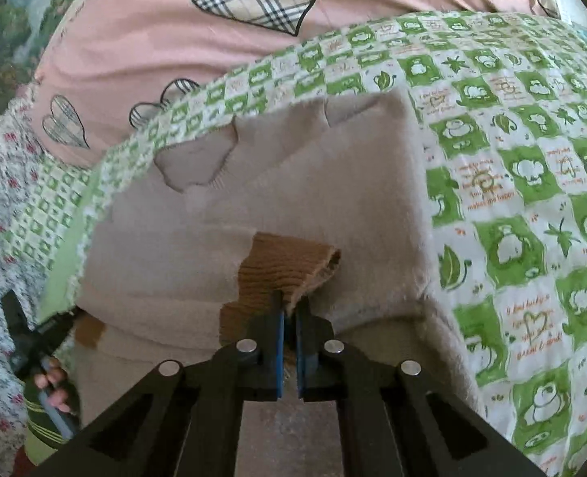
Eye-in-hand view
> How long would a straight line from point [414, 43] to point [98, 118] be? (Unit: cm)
~64.4 centimeters
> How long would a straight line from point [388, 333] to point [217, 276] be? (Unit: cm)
~12.7 centimeters
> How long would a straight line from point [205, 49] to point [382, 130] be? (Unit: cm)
~36.4 centimeters
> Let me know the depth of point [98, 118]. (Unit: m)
I'd say 0.411 meters.
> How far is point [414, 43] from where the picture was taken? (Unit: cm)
It's roughly 20.3 centimeters from the lens.
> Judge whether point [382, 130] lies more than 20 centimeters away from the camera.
No
